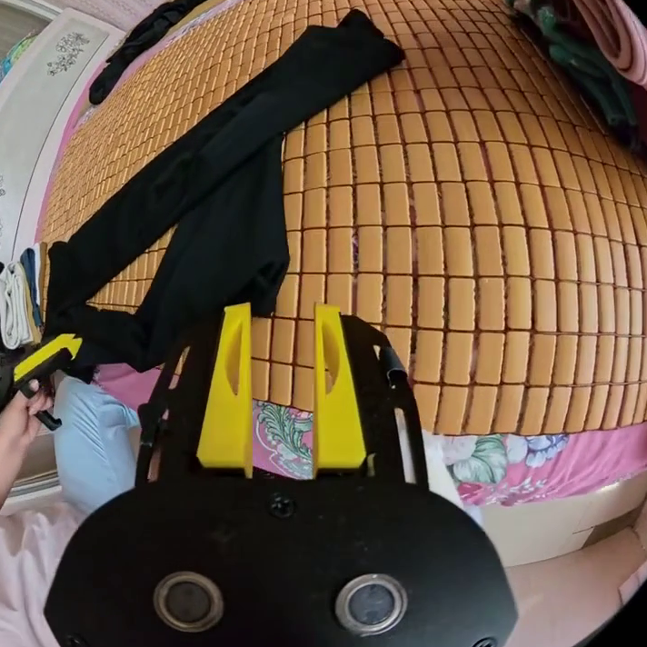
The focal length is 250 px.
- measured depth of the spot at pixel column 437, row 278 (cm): 16.1
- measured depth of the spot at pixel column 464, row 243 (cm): 15.5
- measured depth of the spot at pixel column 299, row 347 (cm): 19.1
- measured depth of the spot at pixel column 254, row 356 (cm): 20.5
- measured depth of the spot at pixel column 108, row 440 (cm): 32.5
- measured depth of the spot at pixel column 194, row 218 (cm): 22.9
